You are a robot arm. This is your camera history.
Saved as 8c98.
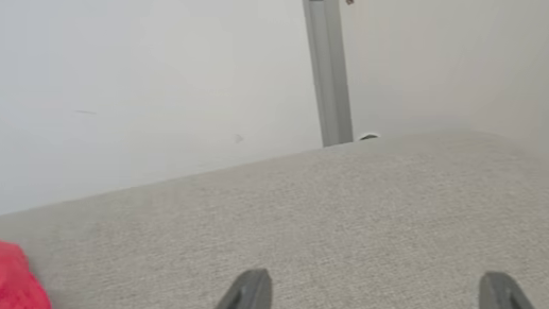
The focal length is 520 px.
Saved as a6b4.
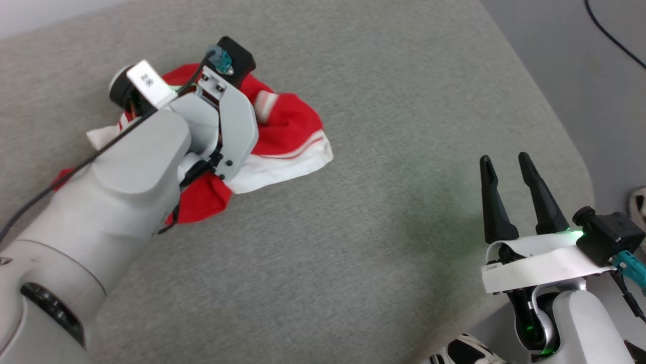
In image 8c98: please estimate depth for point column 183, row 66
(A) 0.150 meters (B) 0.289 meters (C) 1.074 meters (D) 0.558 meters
(D)
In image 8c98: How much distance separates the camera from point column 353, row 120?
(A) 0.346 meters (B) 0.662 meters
(B)
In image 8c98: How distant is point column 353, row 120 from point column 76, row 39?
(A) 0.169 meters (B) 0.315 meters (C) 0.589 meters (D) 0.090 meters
(B)
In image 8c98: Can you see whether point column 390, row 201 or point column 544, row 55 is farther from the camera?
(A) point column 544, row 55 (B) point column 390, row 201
(A)
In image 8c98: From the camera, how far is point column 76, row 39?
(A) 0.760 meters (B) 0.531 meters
(B)
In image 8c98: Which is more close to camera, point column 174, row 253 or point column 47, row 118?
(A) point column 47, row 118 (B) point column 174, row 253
(B)
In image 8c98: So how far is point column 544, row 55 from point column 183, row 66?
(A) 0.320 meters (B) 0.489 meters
(B)
